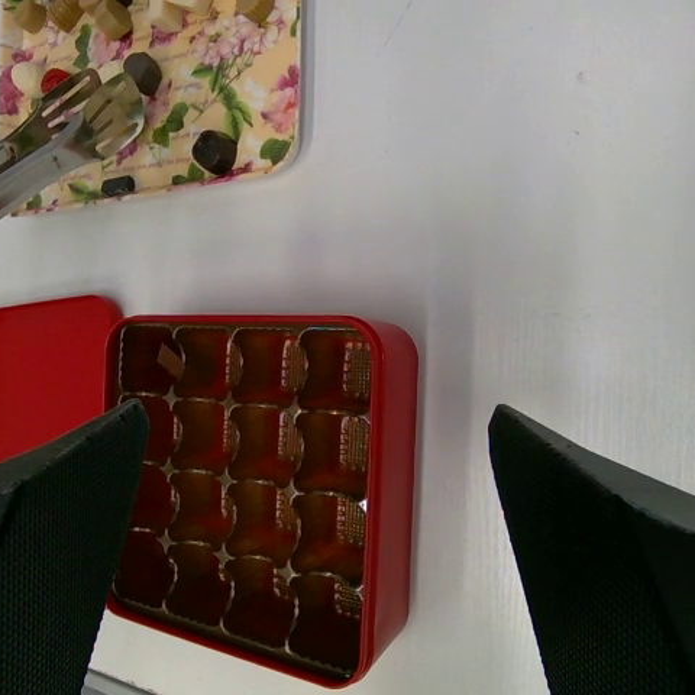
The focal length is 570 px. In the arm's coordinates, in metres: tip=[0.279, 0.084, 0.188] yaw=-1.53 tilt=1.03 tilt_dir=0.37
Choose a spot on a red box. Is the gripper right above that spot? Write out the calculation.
Red box: pixel (45, 365)
Going straight down, the gripper lands at: (476, 401)
Offset right in the picture ≈ -0.349 m
Offset up in the picture ≈ 0.023 m
Picture right, in the arm's axes = (cos(yaw), sin(yaw)) = (cos(-1.53), sin(-1.53)) = (0.041, -0.999)
Picture up, in the arm's axes = (-sin(yaw), cos(yaw)) = (0.999, 0.041)
Move = offset right × picture right + offset up × picture up = -0.349 × (0.041, -0.999) + 0.023 × (0.999, 0.041) = (0.009, 0.350) m
Target = tip + move = (0.279, 0.084) + (0.009, 0.350) = (0.288, 0.434) m
Distance to move = √(0.009² + 0.350²) = 0.350 m
Lined up (within 0.02 m)? 0.350 ≥ 0.02, so no
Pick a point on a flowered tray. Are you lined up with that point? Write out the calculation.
Flowered tray: pixel (232, 76)
Going straight down, the gripper lands at: (476, 401)
Offset right in the picture ≈ -0.155 m
Offset up in the picture ≈ 0.216 m
Picture right, in the arm's axes = (cos(yaw), sin(yaw)) = (cos(-1.53), sin(-1.53)) = (0.041, -0.999)
Picture up, in the arm's axes = (-sin(yaw), cos(yaw)) = (0.999, 0.041)
Move = offset right × picture right + offset up × picture up = -0.155 × (0.041, -0.999) + 0.216 × (0.999, 0.041) = (0.209, 0.164) m
Target = tip + move = (0.279, 0.084) + (0.209, 0.164) = (0.488, 0.248) m
Distance to move = √(0.209² + 0.164²) = 0.266 m
Lined up (within 0.02 m)? 0.266 ≥ 0.02, so no
